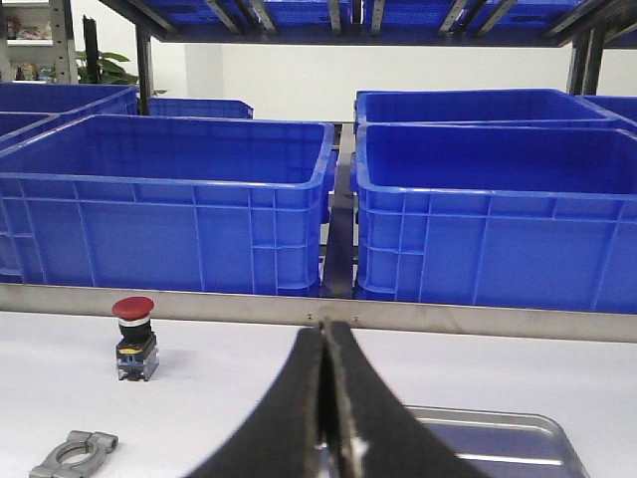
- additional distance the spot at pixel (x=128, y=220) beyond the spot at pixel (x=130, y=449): 0.18 m.
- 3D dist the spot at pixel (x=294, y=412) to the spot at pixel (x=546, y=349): 0.56 m.
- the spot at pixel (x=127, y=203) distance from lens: 0.57 m.
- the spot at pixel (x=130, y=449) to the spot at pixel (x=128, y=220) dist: 0.27 m.
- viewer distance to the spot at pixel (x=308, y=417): 0.08 m.
